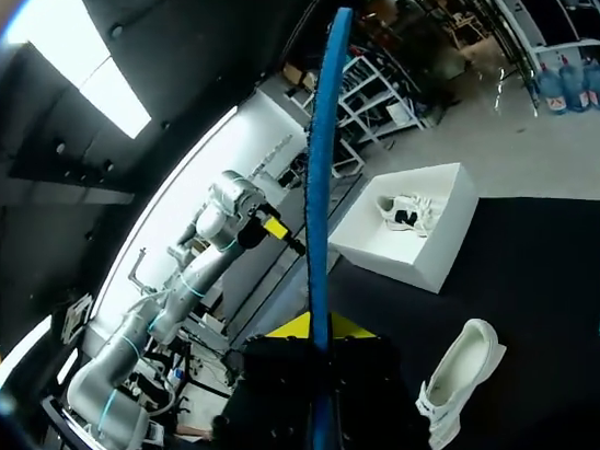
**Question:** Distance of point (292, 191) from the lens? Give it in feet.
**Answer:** That's 8.1 feet.

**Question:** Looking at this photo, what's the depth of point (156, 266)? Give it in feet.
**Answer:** It's about 13.5 feet away.

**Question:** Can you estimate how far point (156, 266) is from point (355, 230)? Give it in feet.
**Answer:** Straight line: 15.5 feet.

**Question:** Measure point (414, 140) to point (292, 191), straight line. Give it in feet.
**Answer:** About 6.2 feet, straight-line.

